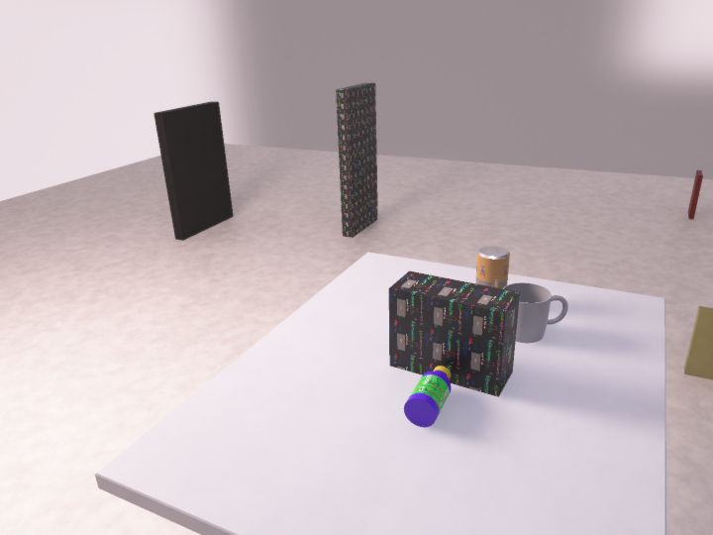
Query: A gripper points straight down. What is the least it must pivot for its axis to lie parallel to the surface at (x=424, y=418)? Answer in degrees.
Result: ~0 deg
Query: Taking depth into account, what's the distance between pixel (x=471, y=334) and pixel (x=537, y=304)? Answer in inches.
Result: ~7.8 in
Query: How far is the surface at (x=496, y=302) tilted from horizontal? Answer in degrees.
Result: ~0 deg
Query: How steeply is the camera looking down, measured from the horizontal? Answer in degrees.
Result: ~24 deg
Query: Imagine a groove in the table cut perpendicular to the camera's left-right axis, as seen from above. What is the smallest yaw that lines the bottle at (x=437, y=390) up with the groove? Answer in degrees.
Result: ~26 deg
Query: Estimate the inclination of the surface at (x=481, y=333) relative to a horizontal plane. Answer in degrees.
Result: ~90 deg
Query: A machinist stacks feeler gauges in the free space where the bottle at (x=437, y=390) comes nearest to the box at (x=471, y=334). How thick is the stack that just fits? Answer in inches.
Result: ~0.5 in
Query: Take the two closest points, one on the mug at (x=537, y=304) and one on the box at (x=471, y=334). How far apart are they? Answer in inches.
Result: ~3.9 in
